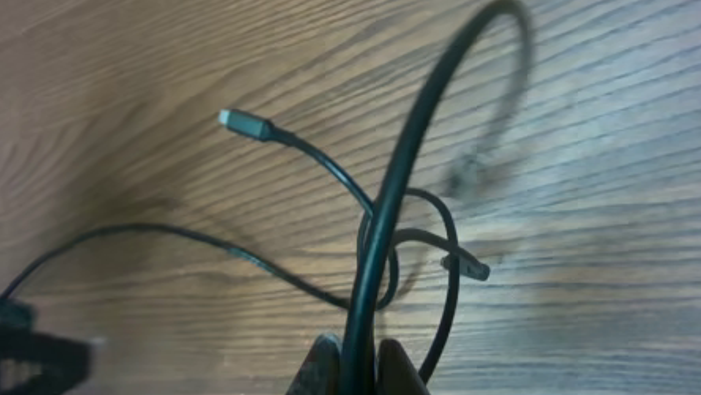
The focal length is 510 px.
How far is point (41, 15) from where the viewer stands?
0.413 metres

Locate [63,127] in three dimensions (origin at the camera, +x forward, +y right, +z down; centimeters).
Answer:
(39.8, -22.0, -5.4)

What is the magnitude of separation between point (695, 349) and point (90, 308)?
1.237ft

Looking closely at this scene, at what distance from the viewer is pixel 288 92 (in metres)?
0.312

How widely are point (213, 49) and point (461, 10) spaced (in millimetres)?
165

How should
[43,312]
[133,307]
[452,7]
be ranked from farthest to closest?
1. [43,312]
2. [133,307]
3. [452,7]

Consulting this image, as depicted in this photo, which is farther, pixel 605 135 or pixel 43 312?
pixel 43 312

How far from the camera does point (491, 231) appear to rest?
0.850ft

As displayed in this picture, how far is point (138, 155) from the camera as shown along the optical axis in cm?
36.4

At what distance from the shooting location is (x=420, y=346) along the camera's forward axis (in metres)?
0.275

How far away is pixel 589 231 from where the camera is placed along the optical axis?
239mm

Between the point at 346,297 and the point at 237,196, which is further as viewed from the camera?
the point at 237,196

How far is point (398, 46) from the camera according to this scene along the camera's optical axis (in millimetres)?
281

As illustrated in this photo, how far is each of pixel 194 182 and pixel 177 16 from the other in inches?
4.55

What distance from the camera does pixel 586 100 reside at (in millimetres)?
240

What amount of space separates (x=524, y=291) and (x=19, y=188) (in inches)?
15.50

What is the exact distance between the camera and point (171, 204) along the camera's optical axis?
0.351 metres

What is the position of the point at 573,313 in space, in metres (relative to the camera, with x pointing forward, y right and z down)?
(0.242, 0.107, 0.055)

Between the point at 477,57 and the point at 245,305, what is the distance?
20.1 cm

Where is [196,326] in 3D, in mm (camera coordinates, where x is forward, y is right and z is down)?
(340, -99, 83)

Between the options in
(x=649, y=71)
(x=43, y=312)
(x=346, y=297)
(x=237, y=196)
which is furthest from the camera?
(x=43, y=312)

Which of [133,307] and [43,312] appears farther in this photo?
[43,312]

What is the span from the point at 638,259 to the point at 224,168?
24.0cm
